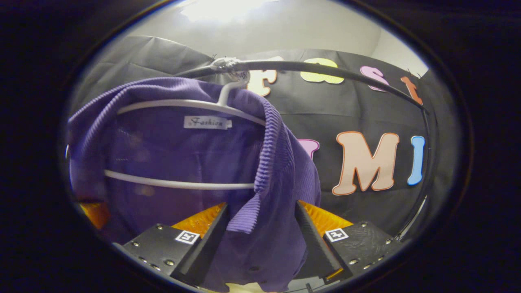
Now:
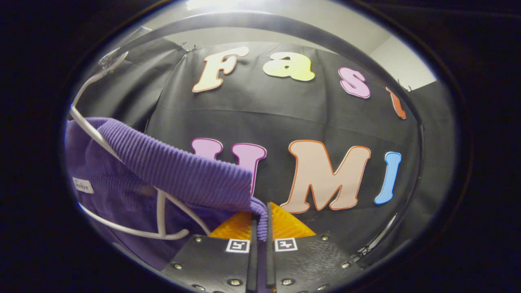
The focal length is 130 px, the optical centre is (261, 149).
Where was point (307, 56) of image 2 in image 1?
[332, 60]
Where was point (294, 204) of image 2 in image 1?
[344, 185]
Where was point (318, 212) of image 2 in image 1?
[362, 193]
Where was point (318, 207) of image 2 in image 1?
[363, 188]
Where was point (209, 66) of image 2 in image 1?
[252, 76]
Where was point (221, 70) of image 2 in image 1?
[265, 79]
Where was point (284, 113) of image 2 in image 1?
[328, 112]
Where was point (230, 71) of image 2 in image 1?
[274, 80]
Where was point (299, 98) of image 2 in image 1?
[336, 98]
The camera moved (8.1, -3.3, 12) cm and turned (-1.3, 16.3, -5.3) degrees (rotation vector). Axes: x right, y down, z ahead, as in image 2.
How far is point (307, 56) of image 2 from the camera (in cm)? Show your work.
In image 1: (332, 60)
Lens distortion: too large to triangulate
Estimated depth ≈ 50.5 cm
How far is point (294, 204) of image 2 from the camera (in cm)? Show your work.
In image 1: (344, 185)
Lens distortion: too large to triangulate
Estimated depth ≈ 43.1 cm
